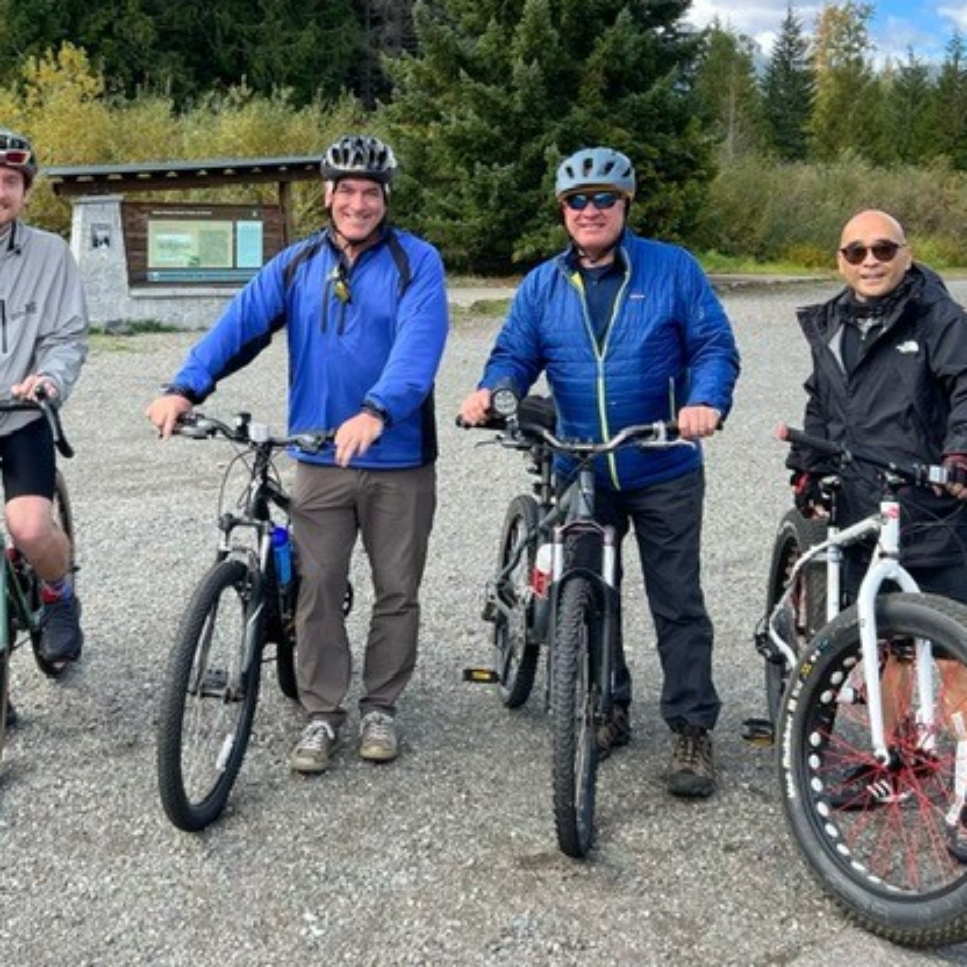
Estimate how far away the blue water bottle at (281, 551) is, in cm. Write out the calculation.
Endpoints: (279, 524), (284, 586)
True span: about 20.1 cm
Span in pixels = sqrt((284 - 279)^2 + (586 - 524)^2) = 62 px
Focal length: about 1260 px
Distance = focal length * true span / span in pixels = 1260 * 20.1 / 62 = 408.5 cm
